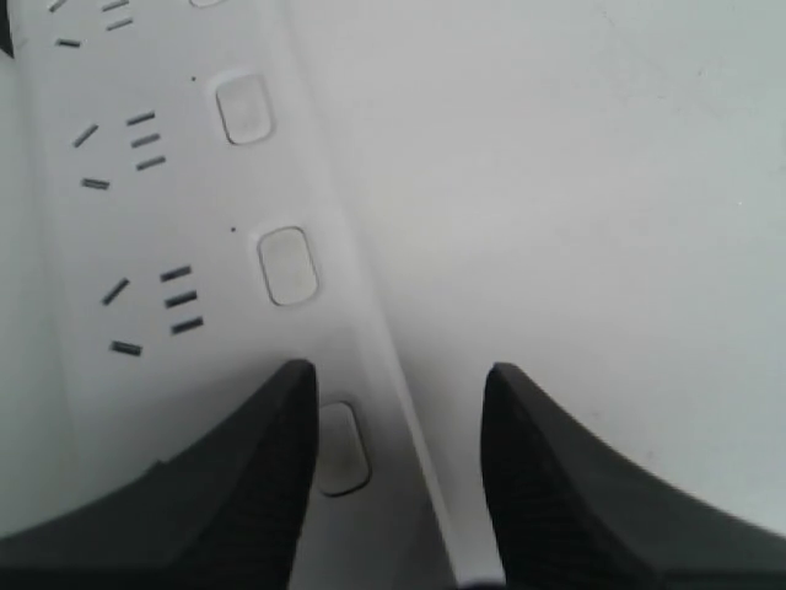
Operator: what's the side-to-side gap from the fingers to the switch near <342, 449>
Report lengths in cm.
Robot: 1 cm to the left
